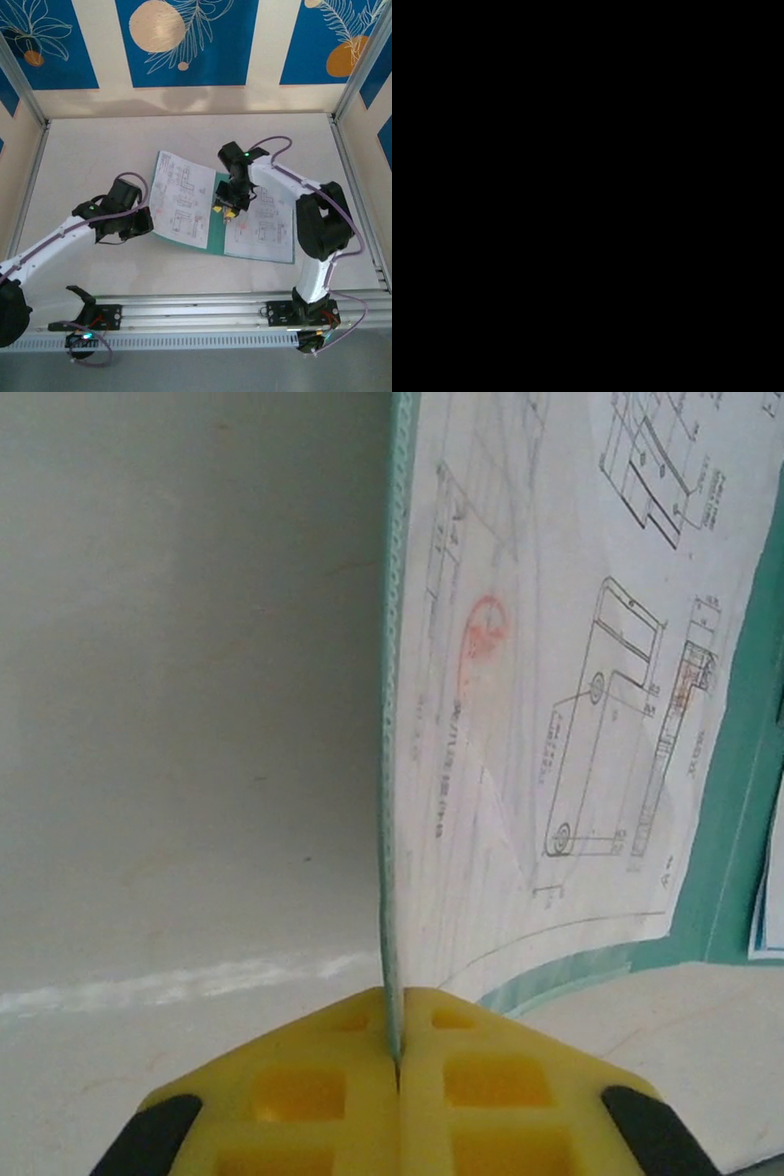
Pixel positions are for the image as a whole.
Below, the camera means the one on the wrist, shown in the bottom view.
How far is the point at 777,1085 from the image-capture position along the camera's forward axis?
12.29 inches

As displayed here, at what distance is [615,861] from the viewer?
0.233 meters

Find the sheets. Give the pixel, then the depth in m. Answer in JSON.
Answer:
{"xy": [555, 637], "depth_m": 0.198}

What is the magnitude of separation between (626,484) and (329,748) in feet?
0.421

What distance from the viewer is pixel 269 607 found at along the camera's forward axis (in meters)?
0.173

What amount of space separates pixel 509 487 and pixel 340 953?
5.73 inches

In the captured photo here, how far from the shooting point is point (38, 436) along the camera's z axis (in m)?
0.145

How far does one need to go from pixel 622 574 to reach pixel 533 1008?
0.501 ft

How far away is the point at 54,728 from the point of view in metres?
0.156

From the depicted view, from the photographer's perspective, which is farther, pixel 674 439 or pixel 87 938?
pixel 674 439

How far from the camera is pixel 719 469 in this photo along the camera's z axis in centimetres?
22.5

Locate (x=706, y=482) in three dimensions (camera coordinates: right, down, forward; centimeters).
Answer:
(11.0, -10.6, 22.3)

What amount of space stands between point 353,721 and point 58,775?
0.079m

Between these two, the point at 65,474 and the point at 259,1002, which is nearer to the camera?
the point at 65,474

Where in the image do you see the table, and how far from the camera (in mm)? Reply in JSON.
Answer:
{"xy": [113, 720], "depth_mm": 161}

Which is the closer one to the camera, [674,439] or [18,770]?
[18,770]

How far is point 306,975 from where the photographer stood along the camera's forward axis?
0.195 metres

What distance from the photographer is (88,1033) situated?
171mm

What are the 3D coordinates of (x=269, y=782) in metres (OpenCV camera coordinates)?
(-0.035, 0.000, 0.181)
